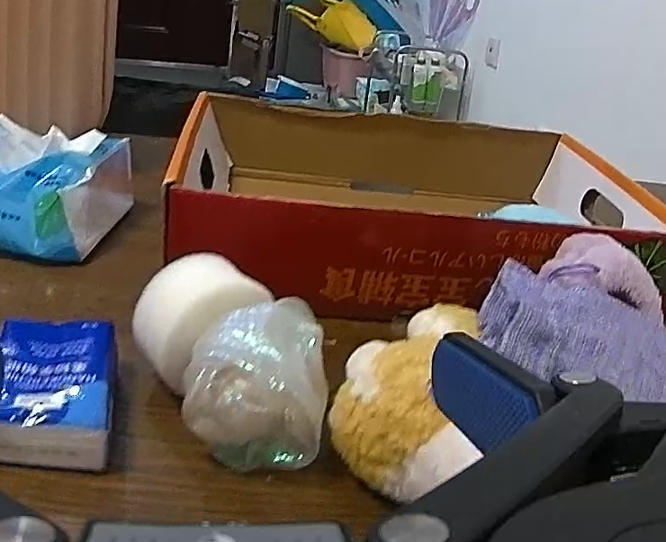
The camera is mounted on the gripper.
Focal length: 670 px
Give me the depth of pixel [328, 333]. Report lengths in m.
0.367 metres
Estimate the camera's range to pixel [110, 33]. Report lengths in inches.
20.2 inches
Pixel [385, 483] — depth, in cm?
24.8 centimetres
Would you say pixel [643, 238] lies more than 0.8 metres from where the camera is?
no
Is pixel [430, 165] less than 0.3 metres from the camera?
no
